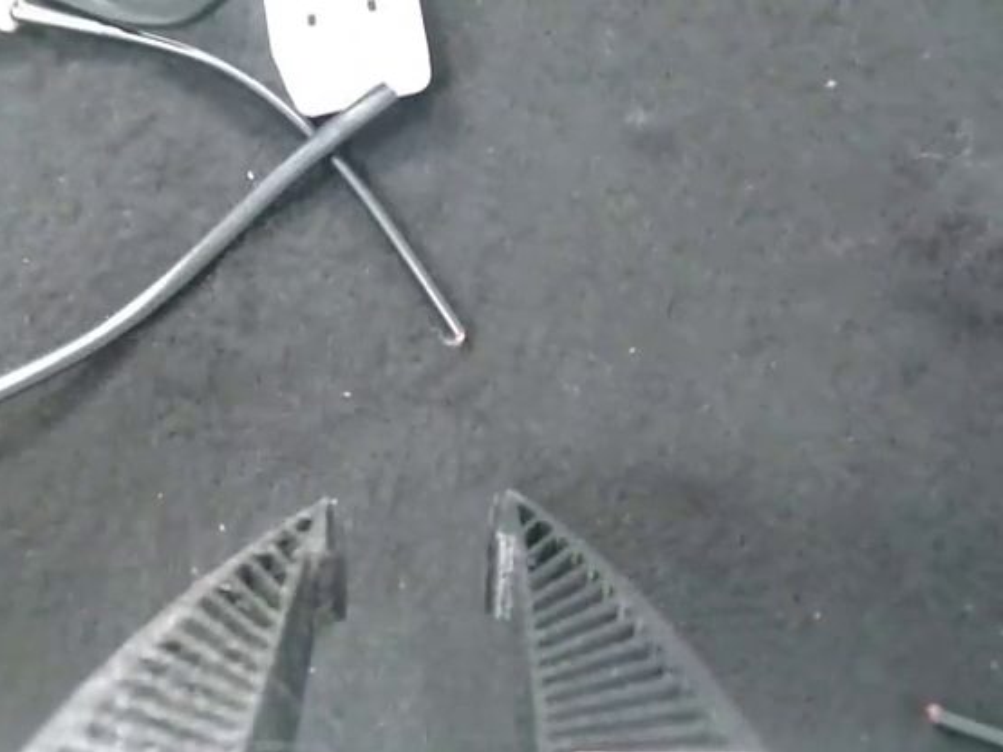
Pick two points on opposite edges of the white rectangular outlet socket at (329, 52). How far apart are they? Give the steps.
Actual size ~ 3.0 cm
Endpoints: (276, 60), (426, 40)
Size in the image = sqrt((426 - 276)**2 + (60 - 40)**2) = 151 px
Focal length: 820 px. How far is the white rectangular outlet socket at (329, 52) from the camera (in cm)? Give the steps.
Depth = focal length * actual size / size in the image = 820 * 3.0 / 151 = 16.3 cm
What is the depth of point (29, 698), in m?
0.170
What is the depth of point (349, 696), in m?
0.163
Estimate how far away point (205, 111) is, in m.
0.182
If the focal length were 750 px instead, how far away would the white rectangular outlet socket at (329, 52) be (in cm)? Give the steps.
Depth = focal length * actual size / size in the image = 750 * 3.0 / 151 = 14.9 cm
